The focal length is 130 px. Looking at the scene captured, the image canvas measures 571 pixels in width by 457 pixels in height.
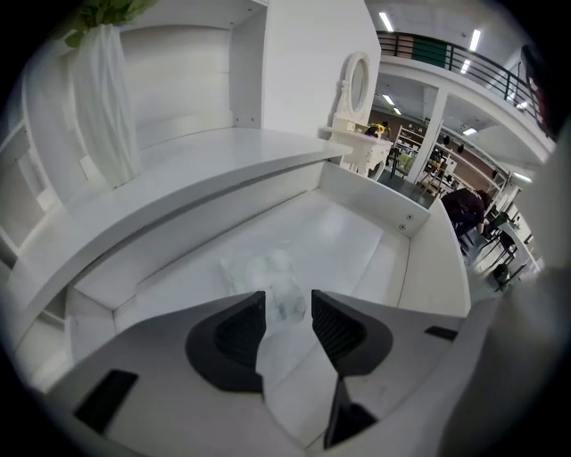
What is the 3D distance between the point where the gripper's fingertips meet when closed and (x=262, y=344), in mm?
75

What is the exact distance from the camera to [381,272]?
187 mm

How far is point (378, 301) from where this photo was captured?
15.3 cm

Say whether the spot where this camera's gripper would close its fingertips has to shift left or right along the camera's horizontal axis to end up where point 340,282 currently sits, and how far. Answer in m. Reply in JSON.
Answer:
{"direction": "right", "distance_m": 0.061}

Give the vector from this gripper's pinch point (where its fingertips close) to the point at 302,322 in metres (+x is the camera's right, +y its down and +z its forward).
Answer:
(0.007, 0.052, 0.021)

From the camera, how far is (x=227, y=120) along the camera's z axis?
50.4 cm

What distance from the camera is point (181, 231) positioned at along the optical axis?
152 mm

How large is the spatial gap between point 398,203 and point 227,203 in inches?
13.46

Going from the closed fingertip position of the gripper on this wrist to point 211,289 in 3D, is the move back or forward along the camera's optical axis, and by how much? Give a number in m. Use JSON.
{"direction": "forward", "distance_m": 0.033}

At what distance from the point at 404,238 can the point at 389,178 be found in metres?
3.818

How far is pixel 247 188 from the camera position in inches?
8.09

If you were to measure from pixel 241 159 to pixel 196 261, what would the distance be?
0.496 feet

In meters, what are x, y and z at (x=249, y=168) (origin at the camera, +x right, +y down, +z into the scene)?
(-0.042, -0.063, 0.133)

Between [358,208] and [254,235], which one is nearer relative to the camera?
[254,235]

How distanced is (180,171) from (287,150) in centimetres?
15.2

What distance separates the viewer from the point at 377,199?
278 mm

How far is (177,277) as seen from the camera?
145 mm

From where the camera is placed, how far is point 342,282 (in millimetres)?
168

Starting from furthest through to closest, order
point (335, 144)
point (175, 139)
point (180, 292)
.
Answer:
1. point (175, 139)
2. point (335, 144)
3. point (180, 292)

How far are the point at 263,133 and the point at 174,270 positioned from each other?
39.9 centimetres

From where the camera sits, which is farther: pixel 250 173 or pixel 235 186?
pixel 235 186

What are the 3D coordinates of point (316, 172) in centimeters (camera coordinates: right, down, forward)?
(7.1, -14.4, 33.3)

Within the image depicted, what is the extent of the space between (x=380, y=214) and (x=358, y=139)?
883 millimetres

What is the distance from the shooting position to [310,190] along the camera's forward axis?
1.156ft

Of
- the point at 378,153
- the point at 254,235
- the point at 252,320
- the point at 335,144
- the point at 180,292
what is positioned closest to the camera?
the point at 252,320

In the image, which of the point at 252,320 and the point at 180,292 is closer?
the point at 252,320

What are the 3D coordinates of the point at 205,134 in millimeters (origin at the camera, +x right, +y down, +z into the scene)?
(-299, -336, 381)
